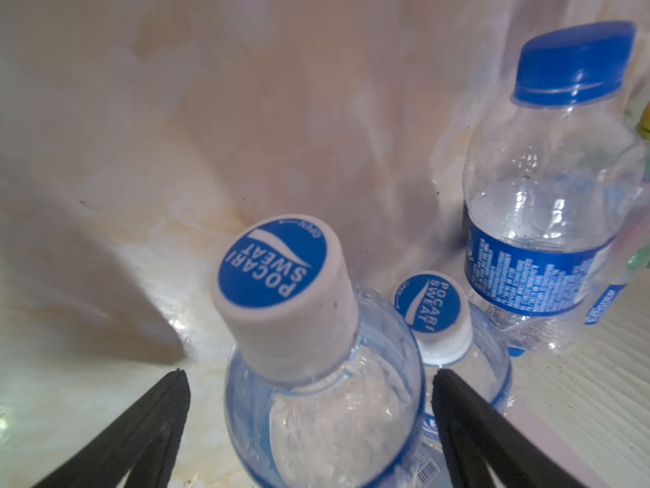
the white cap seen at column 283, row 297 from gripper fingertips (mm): 60
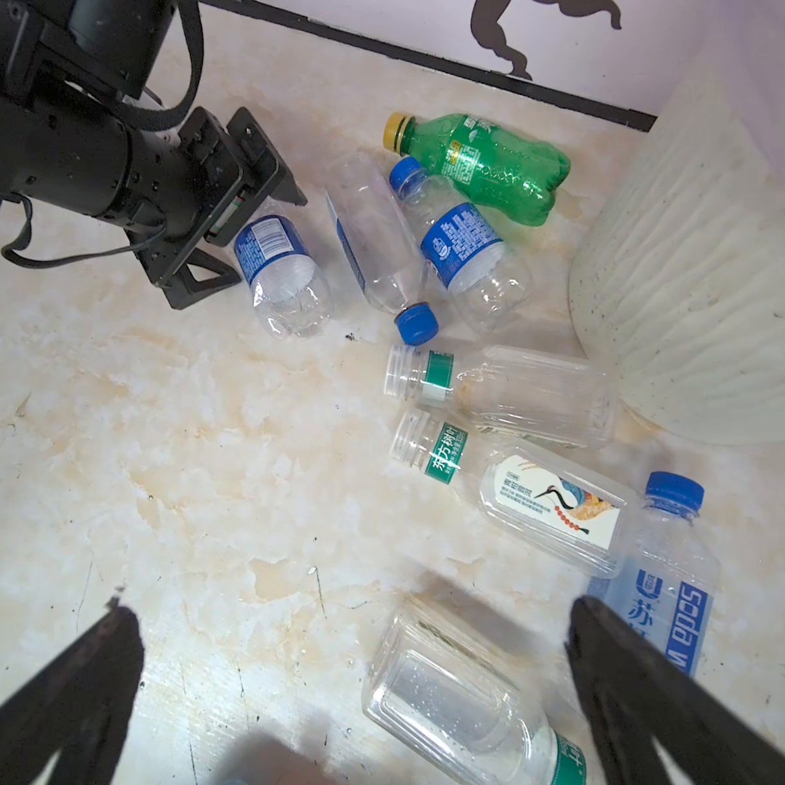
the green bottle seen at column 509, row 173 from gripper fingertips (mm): 364
